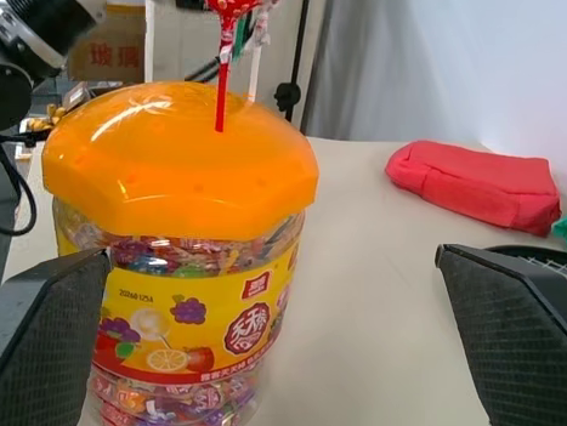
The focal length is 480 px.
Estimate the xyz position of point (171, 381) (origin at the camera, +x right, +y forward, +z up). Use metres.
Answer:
(-0.062, 0.257, -0.093)

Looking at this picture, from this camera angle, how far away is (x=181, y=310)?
22.7cm

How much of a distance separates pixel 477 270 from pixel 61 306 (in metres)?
0.074

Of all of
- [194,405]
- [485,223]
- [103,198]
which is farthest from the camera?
[485,223]

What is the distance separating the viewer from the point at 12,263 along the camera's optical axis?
37.9 cm

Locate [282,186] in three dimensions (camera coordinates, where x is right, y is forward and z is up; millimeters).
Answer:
(-1, 226, 13)

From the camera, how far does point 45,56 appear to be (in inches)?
13.94

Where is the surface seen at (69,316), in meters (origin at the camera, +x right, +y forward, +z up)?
(-0.036, 0.077, -0.017)

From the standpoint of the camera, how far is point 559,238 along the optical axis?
0.663m

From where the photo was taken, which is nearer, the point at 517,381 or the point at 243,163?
the point at 517,381

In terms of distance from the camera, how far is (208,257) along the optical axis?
0.224 meters

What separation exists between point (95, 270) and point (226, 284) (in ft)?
0.454

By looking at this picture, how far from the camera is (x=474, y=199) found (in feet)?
2.193

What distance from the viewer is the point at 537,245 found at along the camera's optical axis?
635 mm

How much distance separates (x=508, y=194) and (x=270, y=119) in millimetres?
512

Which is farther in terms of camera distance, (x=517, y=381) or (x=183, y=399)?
(x=183, y=399)

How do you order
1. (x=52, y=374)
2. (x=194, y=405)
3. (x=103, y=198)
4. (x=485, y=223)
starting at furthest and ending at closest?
(x=485, y=223) > (x=194, y=405) > (x=103, y=198) > (x=52, y=374)

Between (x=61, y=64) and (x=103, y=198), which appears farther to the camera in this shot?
(x=61, y=64)

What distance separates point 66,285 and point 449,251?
76mm

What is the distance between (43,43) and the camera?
0.347 meters

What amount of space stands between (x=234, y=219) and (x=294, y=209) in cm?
3.6

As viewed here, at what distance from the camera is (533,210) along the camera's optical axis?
0.658 meters
